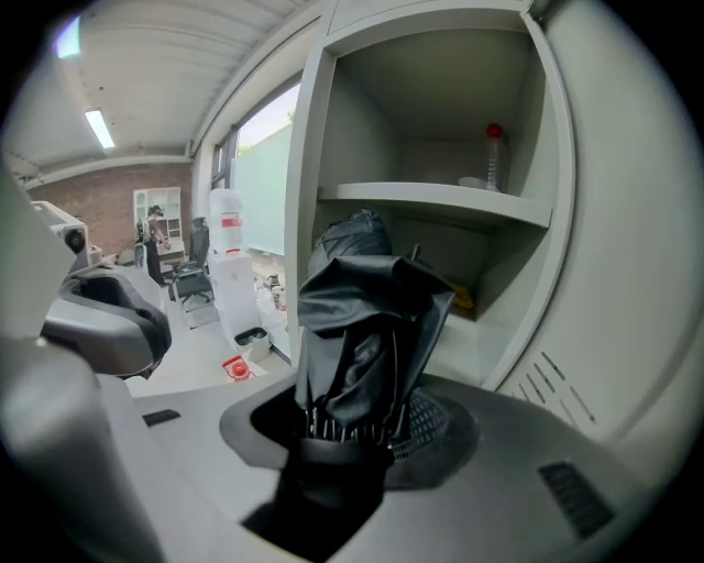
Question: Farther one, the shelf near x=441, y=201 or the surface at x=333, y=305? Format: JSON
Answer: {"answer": "shelf near x=441, y=201"}

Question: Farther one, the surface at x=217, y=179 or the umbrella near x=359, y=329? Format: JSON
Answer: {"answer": "surface at x=217, y=179"}

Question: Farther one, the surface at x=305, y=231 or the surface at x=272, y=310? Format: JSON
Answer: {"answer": "surface at x=272, y=310"}

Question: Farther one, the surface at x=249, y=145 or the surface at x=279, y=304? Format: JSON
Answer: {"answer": "surface at x=249, y=145"}

